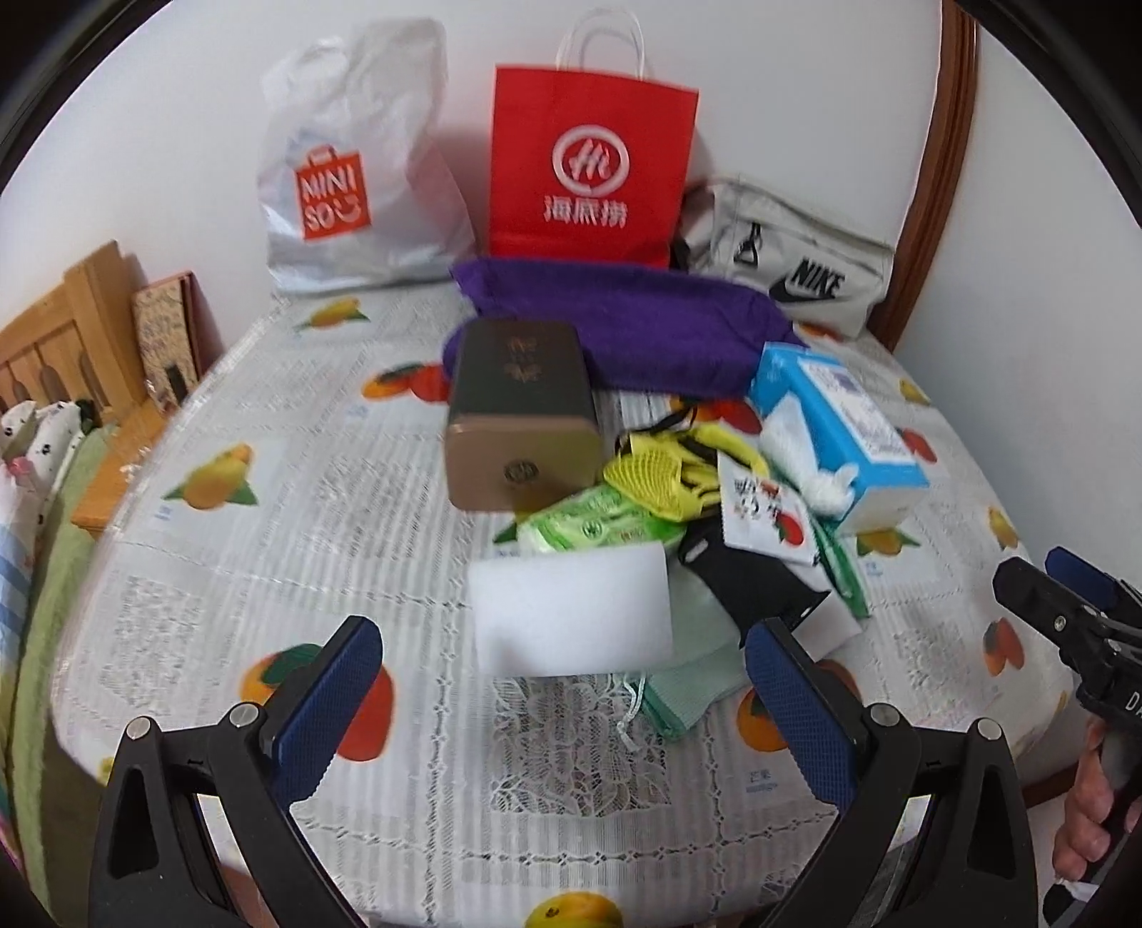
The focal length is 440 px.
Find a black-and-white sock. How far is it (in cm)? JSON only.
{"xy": [750, 572], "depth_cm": 20.8}
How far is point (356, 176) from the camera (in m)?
0.31
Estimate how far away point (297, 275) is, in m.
0.41
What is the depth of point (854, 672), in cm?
20.0
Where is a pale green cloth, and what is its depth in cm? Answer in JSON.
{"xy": [696, 672], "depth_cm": 18.9}
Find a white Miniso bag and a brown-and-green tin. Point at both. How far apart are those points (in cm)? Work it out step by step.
White Miniso bag: at (357, 165), depth ≈ 30.2 cm
Brown-and-green tin: at (525, 415), depth ≈ 21.6 cm
Gap in the image plane ≈ 33.6 cm
Depth gap = 30.2 − 21.6 = 8.6 cm
Total distance = √(gap in the image plane² + depth gap²) = √(33.6² + 8.6²) = 34.7 cm
